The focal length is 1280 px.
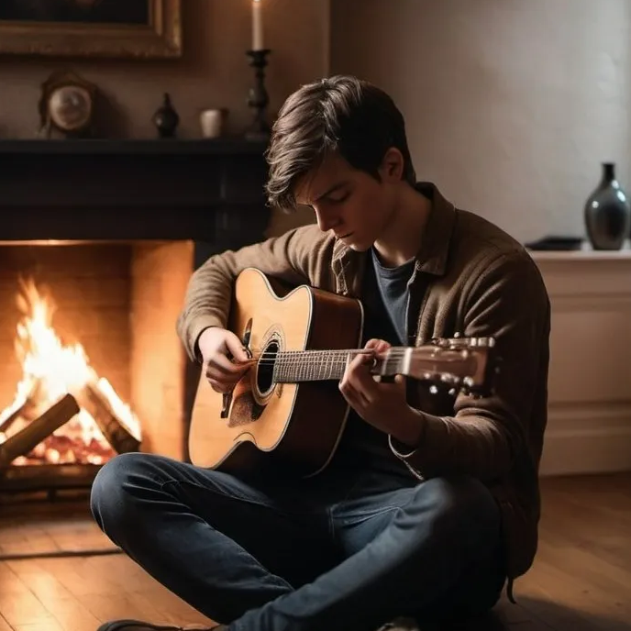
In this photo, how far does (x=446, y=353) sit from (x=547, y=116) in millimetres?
2462

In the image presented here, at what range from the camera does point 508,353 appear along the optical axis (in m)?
2.08

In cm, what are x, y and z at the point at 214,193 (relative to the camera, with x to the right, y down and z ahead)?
(-27, -33, 343)

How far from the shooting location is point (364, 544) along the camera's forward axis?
2.18 m

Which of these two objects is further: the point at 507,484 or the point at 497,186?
the point at 497,186

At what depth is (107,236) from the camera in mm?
3409

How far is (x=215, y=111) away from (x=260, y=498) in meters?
1.45

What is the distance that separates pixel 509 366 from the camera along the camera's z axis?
6.82 feet

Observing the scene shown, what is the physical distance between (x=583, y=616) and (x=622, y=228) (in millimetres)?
1745

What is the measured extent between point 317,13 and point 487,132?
77 centimetres

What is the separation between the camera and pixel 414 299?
7.26 feet

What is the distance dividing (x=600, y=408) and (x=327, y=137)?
2197 mm

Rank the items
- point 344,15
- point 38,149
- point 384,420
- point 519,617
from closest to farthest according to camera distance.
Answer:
1. point 384,420
2. point 519,617
3. point 38,149
4. point 344,15

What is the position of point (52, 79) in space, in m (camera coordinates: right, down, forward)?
(-0.69, -0.62, 3.37)

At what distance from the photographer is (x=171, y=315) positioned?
361cm

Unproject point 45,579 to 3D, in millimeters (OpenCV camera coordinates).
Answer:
(-603, 589, 2896)

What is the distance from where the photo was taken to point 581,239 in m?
3.99

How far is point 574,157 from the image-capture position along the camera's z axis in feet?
13.6

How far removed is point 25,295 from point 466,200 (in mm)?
1396

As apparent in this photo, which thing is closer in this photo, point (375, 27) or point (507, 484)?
point (507, 484)

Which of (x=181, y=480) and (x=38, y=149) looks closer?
(x=181, y=480)

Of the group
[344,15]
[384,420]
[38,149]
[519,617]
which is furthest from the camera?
[344,15]

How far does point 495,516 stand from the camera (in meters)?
2.09
